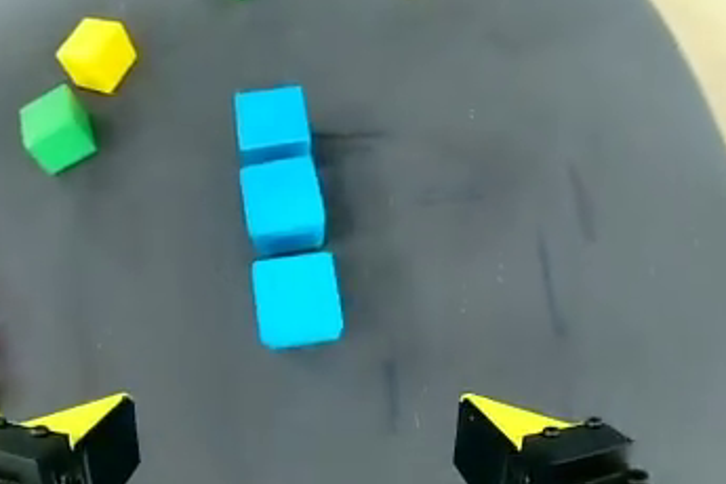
Query: If the blue cube located at (295,293) stays put, which way does the yellow cube located at (95,55) go to reach it, right or left?
Result: right
Query: Which way does the yellow cube located at (95,55) have to go in the picture to reach the blue cube located at (295,293)? Up or down?
Result: down
Query: If the robot picked up the blue cube located at (295,293), would it need to carry it left or right to reach the green cube located at (57,129)?
Result: left
Query: The yellow cube located at (95,55) stays where it is. Does the green cube located at (57,129) need to move up or down in the image to get there?
Result: up
Query: Would you say the blue cube located at (295,293) is narrower than 0.7 inches? Reply YES or NO.
Result: NO
